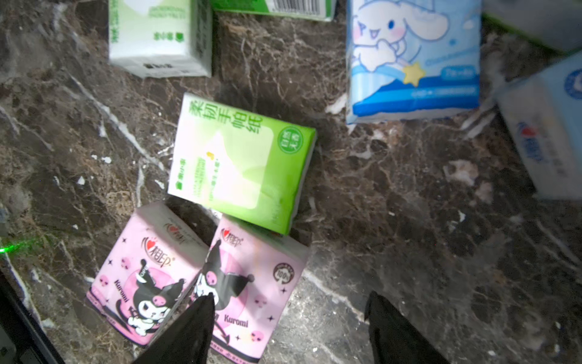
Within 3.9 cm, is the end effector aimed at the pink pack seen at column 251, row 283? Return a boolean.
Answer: true
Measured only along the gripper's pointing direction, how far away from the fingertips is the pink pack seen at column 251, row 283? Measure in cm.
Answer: Approx. 1.3 cm.
